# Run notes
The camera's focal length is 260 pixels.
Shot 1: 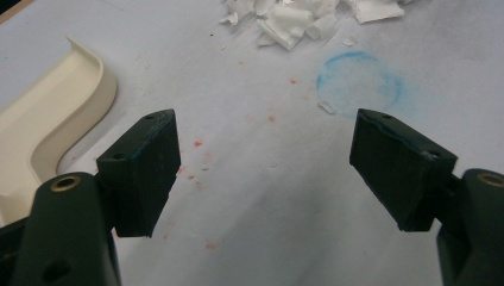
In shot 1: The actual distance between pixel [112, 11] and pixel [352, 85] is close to 250 mm.
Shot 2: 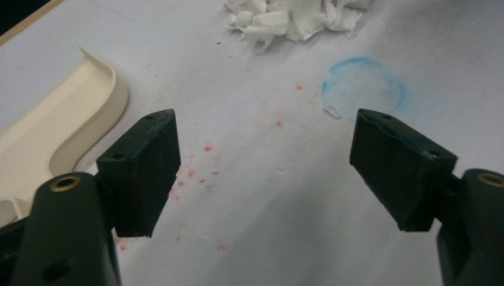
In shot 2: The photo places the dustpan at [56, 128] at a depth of 204 mm.
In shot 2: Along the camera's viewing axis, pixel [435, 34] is 160 mm out.
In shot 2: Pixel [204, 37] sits 219 mm from the camera.
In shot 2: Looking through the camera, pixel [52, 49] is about 278 mm away.
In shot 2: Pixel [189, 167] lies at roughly 157 mm from the camera.
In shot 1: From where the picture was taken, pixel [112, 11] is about 260 mm away.
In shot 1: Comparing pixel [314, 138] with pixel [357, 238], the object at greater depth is pixel [314, 138].
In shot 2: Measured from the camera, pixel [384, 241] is 112 mm away.
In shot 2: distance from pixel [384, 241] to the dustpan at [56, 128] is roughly 239 mm
